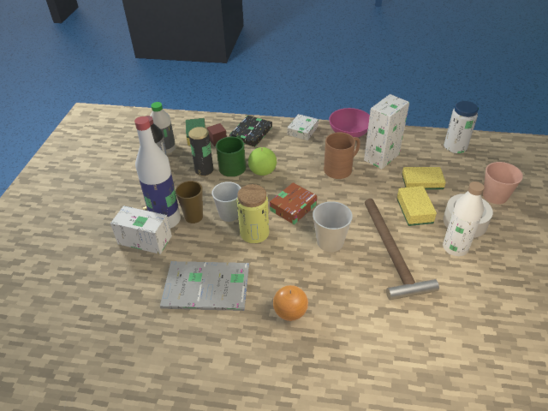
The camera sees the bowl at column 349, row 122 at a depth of 1.6 meters.
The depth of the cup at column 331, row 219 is 1.2 meters.
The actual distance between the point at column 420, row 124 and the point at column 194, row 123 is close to 1.5 meters.
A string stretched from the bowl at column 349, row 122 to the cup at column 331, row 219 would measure 0.5 meters.
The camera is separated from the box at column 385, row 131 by 1.3 meters.
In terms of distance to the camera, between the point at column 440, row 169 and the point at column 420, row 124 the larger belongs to the point at column 420, row 124.
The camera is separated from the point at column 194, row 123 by 1.5 meters.
